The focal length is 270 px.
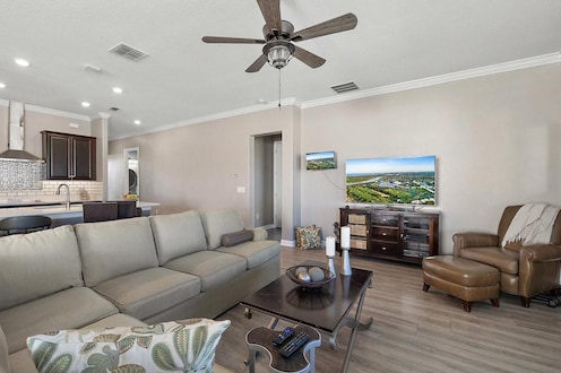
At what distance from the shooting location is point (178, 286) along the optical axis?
1.96 m

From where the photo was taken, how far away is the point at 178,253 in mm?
2575

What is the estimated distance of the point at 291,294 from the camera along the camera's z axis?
72.8 inches

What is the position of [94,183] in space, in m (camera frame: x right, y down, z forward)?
(-4.32, -0.07, 6.04)

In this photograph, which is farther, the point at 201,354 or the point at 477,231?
the point at 477,231

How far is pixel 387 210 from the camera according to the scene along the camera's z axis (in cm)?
412

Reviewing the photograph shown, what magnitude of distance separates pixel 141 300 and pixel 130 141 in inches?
293

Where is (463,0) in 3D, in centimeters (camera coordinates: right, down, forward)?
(157, -160, 238)

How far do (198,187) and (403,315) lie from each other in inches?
202

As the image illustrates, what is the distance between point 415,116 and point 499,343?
10.3 feet

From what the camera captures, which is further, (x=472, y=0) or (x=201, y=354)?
(x=472, y=0)

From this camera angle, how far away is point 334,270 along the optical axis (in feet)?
6.95

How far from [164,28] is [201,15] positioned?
48 centimetres

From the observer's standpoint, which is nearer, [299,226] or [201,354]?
[201,354]

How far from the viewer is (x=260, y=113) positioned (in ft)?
17.7

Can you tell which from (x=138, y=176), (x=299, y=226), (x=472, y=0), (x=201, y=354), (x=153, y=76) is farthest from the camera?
(x=138, y=176)

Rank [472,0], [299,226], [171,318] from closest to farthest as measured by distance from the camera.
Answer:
[171,318] < [472,0] < [299,226]

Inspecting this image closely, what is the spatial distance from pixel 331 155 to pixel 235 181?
7.20 ft

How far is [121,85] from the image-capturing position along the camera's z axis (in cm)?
414

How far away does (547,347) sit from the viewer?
2035 millimetres

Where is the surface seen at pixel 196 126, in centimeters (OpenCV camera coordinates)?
(-205, -146, 638)

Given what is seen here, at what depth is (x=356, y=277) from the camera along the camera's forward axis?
2177 mm

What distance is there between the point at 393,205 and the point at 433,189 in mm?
603
